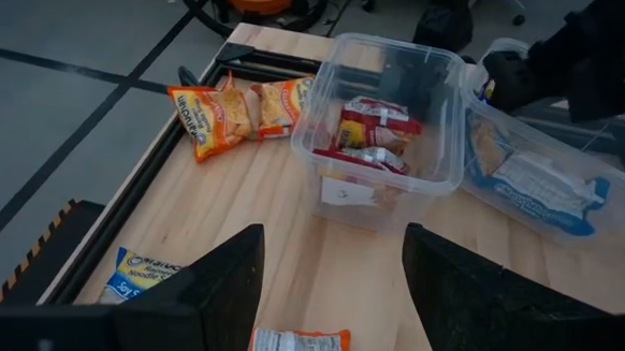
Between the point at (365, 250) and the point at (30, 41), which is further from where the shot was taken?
the point at (30, 41)
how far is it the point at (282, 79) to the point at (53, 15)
2.60 metres
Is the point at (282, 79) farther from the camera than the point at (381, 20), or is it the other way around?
the point at (381, 20)
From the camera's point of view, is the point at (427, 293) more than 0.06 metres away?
yes
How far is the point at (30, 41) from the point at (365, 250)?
2.71 metres
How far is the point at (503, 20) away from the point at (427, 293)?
2.92 metres
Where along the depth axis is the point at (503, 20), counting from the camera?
2.45 metres
